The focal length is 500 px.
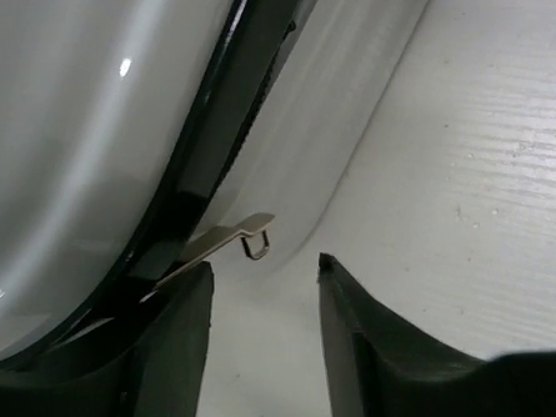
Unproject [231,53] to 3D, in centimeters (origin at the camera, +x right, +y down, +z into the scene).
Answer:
(-0.9, -3.2, 10.1)

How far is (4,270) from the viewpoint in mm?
110

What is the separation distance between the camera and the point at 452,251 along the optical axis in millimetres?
192

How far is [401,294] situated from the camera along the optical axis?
0.651 ft

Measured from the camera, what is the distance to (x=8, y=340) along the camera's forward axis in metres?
0.11

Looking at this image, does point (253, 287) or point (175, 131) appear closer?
point (175, 131)

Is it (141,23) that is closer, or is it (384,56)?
(141,23)

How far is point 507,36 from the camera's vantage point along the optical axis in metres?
0.20

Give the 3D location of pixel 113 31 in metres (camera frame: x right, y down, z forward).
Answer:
(-0.034, -0.037, 0.102)

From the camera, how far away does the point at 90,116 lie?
0.10m

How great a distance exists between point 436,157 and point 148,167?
0.13 meters

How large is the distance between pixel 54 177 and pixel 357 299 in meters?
0.07

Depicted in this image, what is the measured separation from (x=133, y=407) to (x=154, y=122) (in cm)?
5.9

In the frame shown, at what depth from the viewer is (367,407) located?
54mm

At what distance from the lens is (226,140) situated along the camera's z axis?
111 mm

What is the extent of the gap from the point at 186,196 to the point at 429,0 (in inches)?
6.34

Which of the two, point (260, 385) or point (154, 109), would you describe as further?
point (260, 385)

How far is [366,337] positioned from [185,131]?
0.184 ft

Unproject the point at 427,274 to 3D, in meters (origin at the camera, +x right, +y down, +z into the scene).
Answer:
(0.059, 0.026, 0.195)

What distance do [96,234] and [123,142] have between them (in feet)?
0.07

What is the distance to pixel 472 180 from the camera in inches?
7.62
